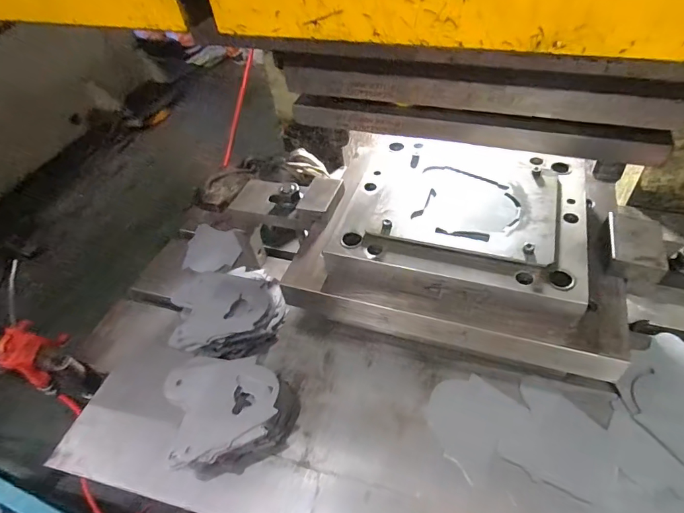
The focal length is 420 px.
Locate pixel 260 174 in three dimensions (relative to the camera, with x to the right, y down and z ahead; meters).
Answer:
(-0.173, -0.174, 0.916)

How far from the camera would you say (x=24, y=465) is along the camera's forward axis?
155.6cm

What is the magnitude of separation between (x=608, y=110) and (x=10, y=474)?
198.3 cm

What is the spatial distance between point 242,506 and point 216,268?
0.435m

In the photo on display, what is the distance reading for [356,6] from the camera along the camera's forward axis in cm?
22.2

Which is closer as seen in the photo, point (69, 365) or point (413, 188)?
point (413, 188)

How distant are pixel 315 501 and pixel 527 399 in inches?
12.38

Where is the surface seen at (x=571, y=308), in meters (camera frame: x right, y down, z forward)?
(0.259, 0.059, 0.456)

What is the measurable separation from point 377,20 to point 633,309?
0.565m

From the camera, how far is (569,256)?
497 millimetres

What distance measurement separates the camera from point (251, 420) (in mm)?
547

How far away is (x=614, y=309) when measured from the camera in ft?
1.601

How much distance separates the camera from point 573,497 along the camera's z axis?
1.612 feet

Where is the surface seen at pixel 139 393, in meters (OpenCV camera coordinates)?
(-0.308, 0.210, 0.669)

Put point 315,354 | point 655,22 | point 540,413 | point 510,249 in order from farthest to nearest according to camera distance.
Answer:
point 315,354, point 540,413, point 510,249, point 655,22

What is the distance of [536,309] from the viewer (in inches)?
18.49

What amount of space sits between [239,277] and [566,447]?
1.763 feet

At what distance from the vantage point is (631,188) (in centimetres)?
80.4

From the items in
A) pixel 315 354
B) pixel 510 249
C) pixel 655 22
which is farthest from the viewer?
pixel 315 354

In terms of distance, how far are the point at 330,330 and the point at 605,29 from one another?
571 millimetres

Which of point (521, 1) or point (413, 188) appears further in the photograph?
point (413, 188)

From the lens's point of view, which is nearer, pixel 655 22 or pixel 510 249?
pixel 655 22

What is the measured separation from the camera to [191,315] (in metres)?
0.682
